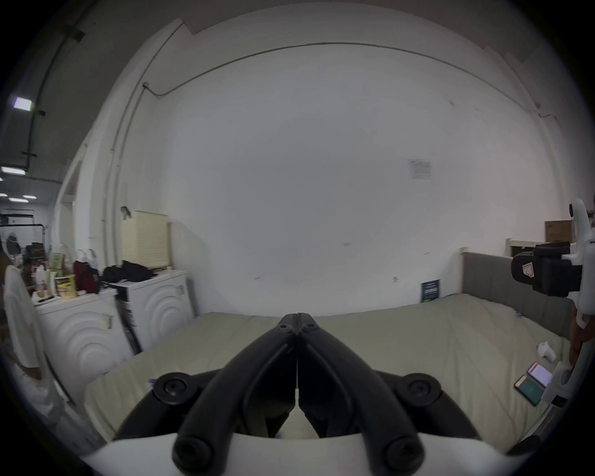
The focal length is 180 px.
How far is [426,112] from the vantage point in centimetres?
101.6

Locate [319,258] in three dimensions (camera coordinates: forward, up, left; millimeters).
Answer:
(1169, -131, -145)

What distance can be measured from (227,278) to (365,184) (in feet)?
4.043

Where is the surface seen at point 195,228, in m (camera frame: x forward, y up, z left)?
(1.315, 0.088, 0.858)

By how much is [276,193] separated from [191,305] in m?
1.119

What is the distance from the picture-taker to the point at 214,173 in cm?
128.1

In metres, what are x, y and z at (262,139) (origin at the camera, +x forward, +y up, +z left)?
(1.219, 0.771, 0.276)

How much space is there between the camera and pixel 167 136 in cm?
137.7

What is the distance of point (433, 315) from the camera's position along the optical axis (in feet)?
2.525

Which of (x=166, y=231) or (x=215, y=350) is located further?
(x=166, y=231)

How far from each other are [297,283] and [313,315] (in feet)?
0.875

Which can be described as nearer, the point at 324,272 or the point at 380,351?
the point at 380,351

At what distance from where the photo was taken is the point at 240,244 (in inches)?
49.33

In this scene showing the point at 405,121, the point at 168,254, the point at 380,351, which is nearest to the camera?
the point at 380,351

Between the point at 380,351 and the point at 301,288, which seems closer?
the point at 380,351

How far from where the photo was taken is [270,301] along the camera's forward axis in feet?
4.009

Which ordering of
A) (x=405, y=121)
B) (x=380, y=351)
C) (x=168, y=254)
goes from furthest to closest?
(x=168, y=254) → (x=405, y=121) → (x=380, y=351)

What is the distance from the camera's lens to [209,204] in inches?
50.78

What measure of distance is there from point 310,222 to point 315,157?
0.470 m

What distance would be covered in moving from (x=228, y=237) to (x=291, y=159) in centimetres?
75.0

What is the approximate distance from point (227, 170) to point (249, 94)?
0.805 m

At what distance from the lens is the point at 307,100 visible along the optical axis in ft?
3.822

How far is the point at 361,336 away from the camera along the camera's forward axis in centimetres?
77.6
